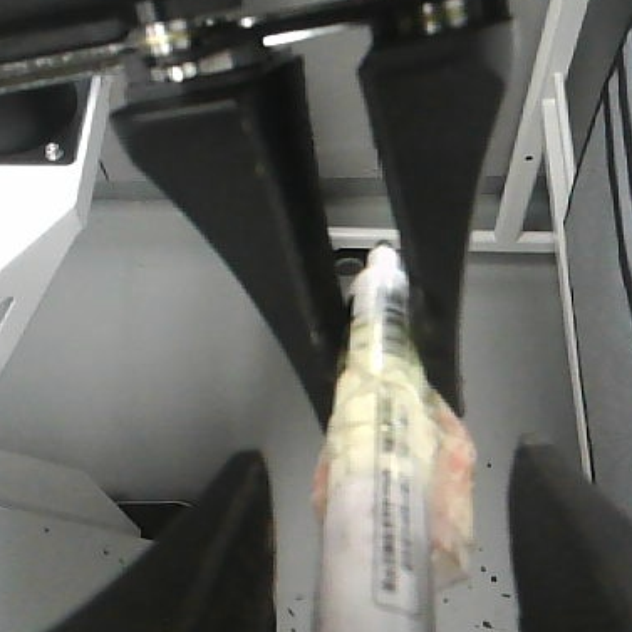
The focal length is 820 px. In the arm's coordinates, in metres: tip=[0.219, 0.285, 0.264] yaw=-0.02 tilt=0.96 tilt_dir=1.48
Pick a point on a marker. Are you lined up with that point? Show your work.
Marker: pixel (388, 466)
Going straight down, the gripper lands at: (399, 502)
Offset right in the picture ~ -0.002 m
Offset up in the picture ~ 0.000 m
Picture right, in the arm's axes = (cos(yaw), sin(yaw)) = (cos(-0.02), sin(-0.02)) = (1.000, -0.020)
Picture up, in the arm's axes = (-sin(yaw), cos(yaw)) = (0.020, 1.000)
Move = offset right * picture right + offset up * picture up = -0.002 * (1.000, -0.020) + 0.000 * (0.020, 1.000) = (-0.002, 0.000) m
New position = tip + move = (0.219, 0.285) + (-0.002, 0.000) = (0.217, 0.285) m
Length of the move = sqrt((-0.002)**2 + 0.000**2) = 0.002 m
Lined up (within 0.02 m)? 0.002 < 0.02, so yes
